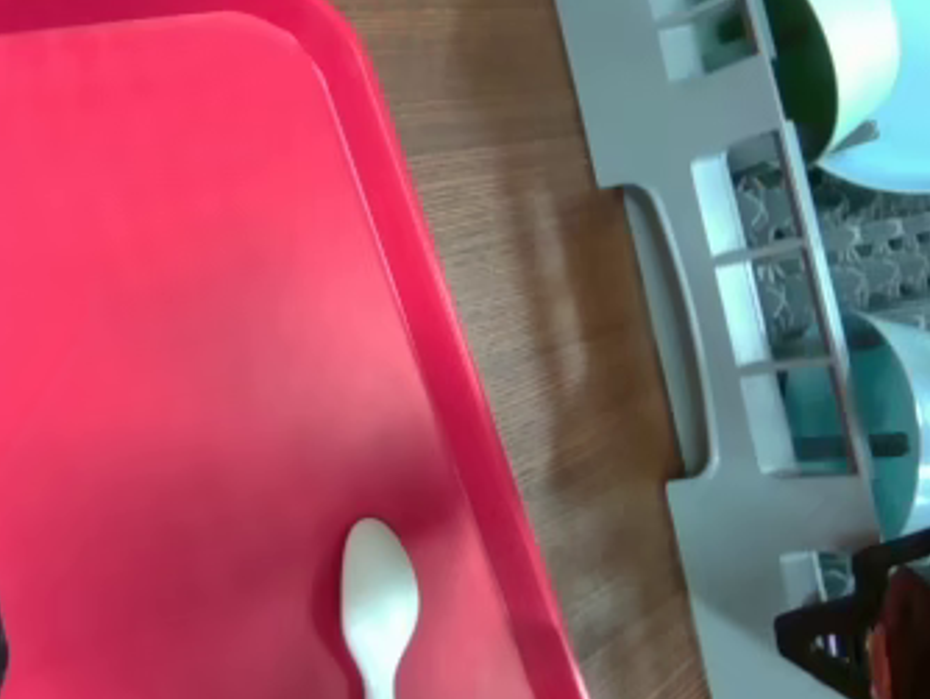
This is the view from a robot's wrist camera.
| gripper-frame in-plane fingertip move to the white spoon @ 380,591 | left: 1 inch, down: 7 inches |
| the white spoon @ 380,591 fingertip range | 9 inches |
